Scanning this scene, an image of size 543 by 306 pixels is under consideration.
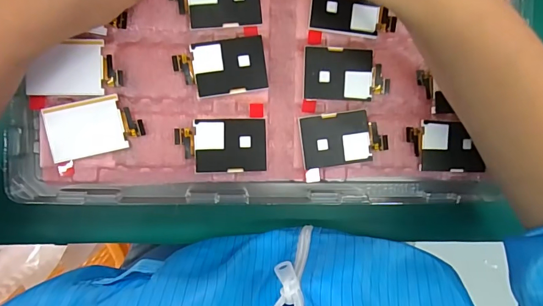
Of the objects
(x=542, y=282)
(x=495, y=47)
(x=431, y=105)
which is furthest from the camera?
(x=431, y=105)

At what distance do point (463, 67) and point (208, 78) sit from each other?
145 mm

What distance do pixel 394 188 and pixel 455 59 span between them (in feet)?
0.367

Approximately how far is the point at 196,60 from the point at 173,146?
0.187 feet

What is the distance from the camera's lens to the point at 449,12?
18.2 centimetres

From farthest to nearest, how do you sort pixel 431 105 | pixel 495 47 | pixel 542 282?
pixel 431 105 → pixel 542 282 → pixel 495 47

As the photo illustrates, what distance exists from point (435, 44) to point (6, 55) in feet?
0.699

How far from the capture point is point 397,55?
0.262 metres

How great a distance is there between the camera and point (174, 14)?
23.8 cm

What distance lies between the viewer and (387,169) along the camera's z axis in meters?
0.269

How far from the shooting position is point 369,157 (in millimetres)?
261

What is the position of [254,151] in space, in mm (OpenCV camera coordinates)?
(-11, -1, 248)

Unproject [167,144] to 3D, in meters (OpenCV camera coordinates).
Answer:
(-0.067, -0.005, 0.243)

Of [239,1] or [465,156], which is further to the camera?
[465,156]

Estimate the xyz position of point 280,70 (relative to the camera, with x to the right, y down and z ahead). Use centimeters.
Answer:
(0.5, -5.6, 25.4)

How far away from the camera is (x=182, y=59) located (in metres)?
0.239

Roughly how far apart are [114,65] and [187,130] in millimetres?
61

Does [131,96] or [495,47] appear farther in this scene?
[131,96]

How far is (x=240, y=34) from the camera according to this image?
0.247 metres

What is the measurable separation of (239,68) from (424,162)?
144 mm

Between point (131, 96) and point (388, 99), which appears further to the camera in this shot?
point (388, 99)

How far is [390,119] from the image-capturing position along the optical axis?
266mm

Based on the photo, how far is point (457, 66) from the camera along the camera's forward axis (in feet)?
0.666
